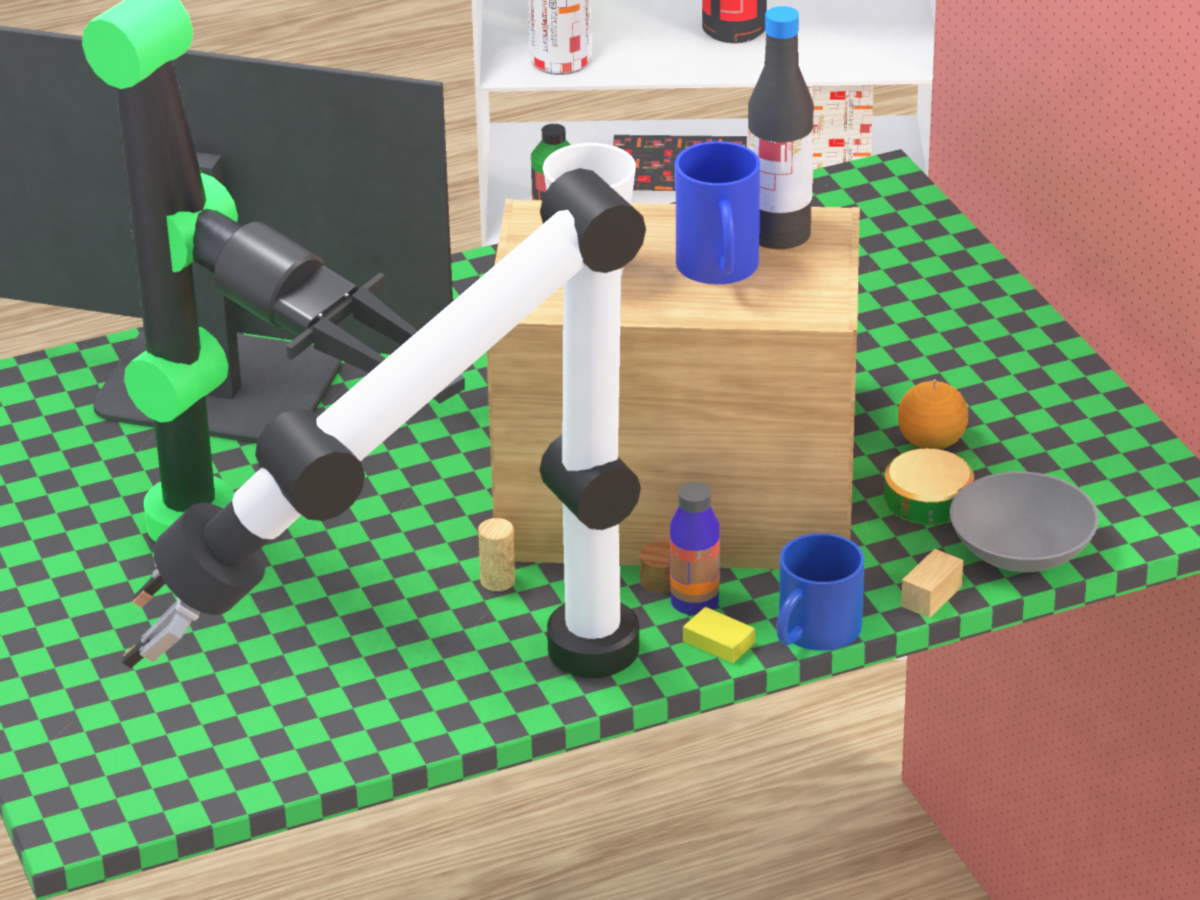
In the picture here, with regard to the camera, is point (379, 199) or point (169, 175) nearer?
point (169, 175)

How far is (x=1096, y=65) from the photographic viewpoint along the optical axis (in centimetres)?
360.8

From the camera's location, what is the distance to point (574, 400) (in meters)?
3.10

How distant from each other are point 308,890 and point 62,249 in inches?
44.57

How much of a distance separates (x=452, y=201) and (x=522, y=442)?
8.068ft

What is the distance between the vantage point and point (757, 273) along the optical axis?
3.30 m

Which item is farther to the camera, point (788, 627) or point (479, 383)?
point (479, 383)

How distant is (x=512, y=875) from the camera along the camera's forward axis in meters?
4.44

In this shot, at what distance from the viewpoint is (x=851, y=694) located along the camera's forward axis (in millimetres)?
4716

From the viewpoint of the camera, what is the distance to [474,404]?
3609mm

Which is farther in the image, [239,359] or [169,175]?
[239,359]

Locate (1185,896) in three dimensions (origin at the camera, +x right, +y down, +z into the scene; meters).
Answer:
(0.632, 0.482, 3.875)

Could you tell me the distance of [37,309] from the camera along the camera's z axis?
5499 millimetres

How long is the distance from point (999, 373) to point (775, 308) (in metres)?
0.46

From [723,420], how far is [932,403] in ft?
0.98

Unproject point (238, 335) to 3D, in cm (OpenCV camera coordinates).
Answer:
(-37.3, -11.8, 369.9)

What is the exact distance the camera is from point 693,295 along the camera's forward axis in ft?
10.73
